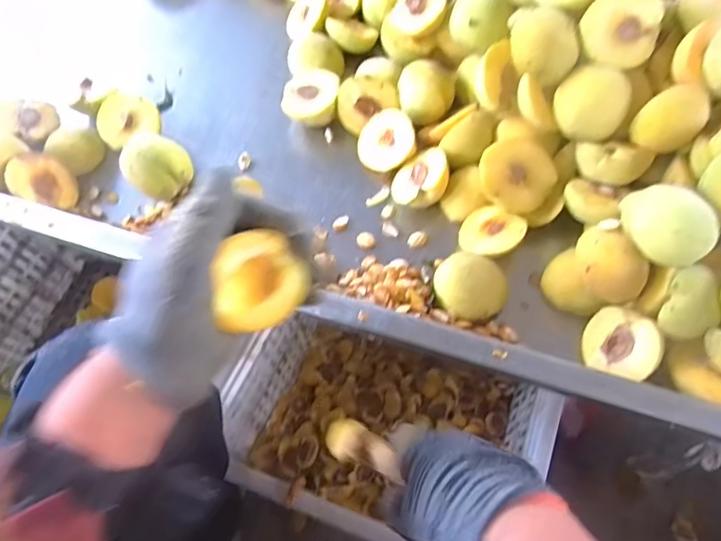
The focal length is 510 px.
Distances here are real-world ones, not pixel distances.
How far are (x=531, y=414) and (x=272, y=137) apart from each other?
0.42 metres

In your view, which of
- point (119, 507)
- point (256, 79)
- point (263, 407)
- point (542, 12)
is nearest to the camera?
point (119, 507)

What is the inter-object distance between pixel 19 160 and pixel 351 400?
0.47 meters

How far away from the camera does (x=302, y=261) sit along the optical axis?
31.6cm

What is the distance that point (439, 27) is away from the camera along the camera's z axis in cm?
51.8

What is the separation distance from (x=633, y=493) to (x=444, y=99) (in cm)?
63.8

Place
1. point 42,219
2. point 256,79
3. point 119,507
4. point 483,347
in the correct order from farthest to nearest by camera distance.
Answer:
point 256,79, point 42,219, point 483,347, point 119,507

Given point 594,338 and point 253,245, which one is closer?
point 253,245

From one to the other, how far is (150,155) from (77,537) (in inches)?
13.09

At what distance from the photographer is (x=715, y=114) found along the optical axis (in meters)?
0.41

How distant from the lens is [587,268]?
391 mm

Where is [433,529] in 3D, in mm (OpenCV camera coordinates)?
(44, 156, 299)

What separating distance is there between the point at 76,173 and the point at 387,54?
341 mm

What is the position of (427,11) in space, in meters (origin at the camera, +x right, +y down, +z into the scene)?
(0.066, -0.253, 0.500)

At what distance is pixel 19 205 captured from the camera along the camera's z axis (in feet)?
1.49

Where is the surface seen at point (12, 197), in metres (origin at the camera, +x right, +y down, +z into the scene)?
(-0.304, -0.063, 0.462)

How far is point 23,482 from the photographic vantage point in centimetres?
24.9

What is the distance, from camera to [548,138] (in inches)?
17.96

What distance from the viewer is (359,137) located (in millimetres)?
522

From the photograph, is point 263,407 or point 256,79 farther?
point 263,407

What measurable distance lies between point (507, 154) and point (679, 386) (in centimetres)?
22.8

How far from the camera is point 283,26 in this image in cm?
63.0

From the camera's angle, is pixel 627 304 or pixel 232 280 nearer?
pixel 232 280
